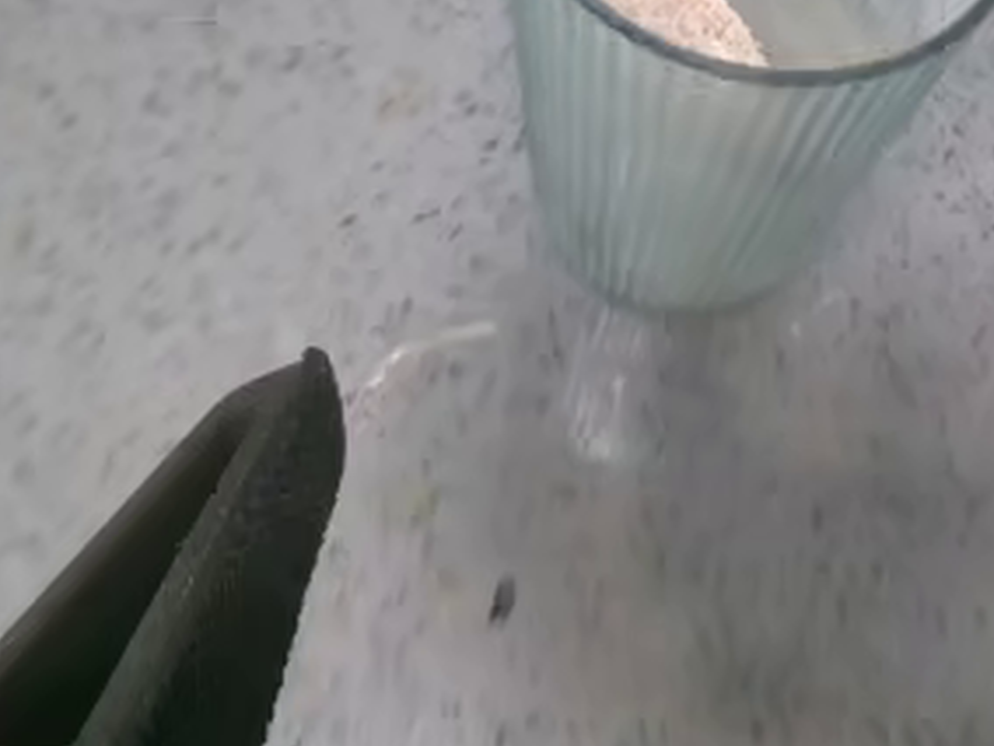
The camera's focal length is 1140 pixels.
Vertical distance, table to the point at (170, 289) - 0.0 cm
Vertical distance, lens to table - 24.5 cm
